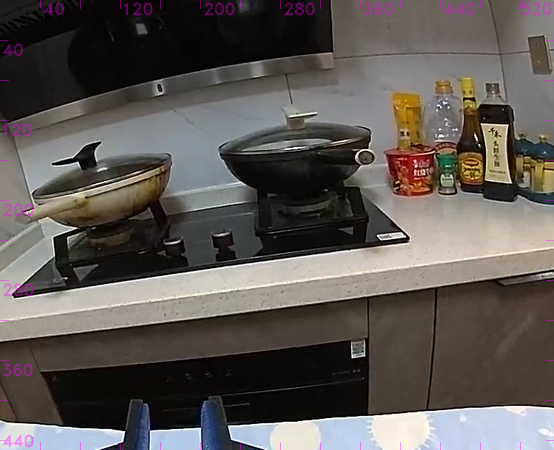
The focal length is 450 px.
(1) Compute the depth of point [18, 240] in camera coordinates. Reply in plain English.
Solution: From where the picture was taken, point [18, 240] is about 106.7 cm away.
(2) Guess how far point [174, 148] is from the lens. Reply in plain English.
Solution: As far as I can tell, point [174, 148] is 118.8 cm from the camera.
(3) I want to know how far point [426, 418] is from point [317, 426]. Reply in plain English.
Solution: The Euclidean distance from point [426, 418] to point [317, 426] measures 11.7 cm.
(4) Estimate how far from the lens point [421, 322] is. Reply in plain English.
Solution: Relative to the camera, point [421, 322] sits at a depth of 71.8 cm.
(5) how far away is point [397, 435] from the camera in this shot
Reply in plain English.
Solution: The distance from the camera to point [397, 435] comes out to 40.5 cm.
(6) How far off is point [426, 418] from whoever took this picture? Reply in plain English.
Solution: Along the camera's viewing axis, point [426, 418] is 41.9 cm out.
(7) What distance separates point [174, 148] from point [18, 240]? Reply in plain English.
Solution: The Euclidean distance from point [174, 148] to point [18, 240] measures 49.3 cm.
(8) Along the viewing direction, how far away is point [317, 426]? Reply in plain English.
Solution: The range from the camera to point [317, 426] is 42.6 cm.
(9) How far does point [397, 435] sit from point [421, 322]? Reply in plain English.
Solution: The direct distance between point [421, 322] and point [397, 435] works out to 33.9 cm.
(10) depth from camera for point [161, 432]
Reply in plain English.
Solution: The depth at point [161, 432] is 43.1 cm.
